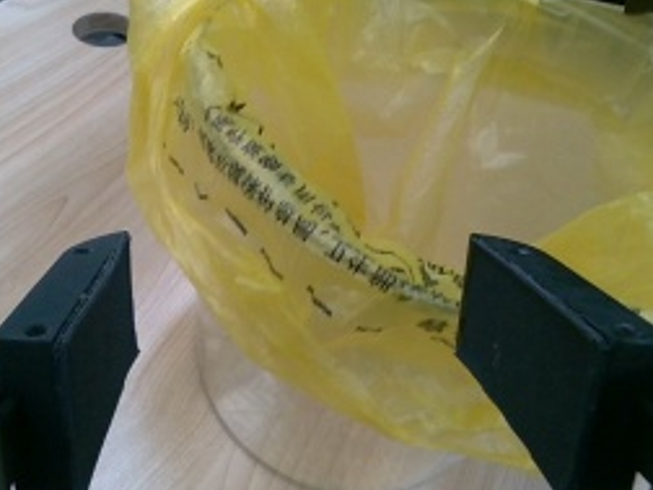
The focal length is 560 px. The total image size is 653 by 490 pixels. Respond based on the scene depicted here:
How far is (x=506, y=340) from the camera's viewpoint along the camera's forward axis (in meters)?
0.090

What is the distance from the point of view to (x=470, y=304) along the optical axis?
0.326ft

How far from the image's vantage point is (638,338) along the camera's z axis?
7.2 centimetres

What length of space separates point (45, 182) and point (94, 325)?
271 millimetres

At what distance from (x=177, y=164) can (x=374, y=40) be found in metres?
0.115

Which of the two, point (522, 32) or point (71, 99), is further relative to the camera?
point (71, 99)

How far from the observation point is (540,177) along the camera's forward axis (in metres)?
0.238

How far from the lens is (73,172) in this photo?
32.0cm

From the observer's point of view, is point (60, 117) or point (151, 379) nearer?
point (151, 379)

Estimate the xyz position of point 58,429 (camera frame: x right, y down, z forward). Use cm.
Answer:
(-3.4, 2.4, 6.8)

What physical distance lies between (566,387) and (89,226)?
0.276 metres

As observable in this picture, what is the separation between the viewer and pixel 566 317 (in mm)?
78

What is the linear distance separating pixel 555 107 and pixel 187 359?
193 millimetres

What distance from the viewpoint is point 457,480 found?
0.860 ft

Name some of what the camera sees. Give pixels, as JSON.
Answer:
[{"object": "clear round container", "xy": [283, 431]}]

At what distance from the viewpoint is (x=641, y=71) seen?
8.70 inches

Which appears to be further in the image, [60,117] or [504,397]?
[60,117]

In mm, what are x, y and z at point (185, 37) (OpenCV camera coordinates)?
(-41, -61, 160)
